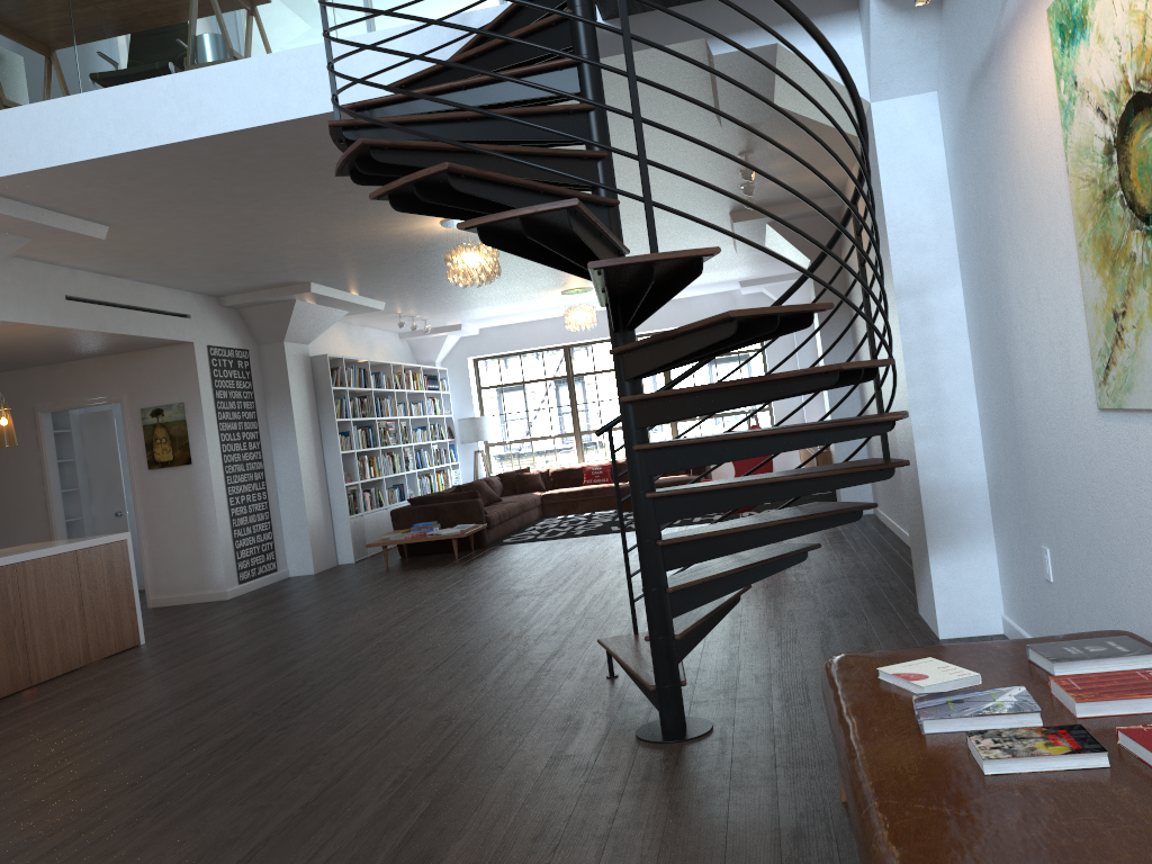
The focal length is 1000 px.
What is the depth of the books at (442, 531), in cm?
1066.8
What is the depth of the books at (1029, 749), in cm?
195.3
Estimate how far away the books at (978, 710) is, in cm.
222.4
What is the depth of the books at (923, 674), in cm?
254.8
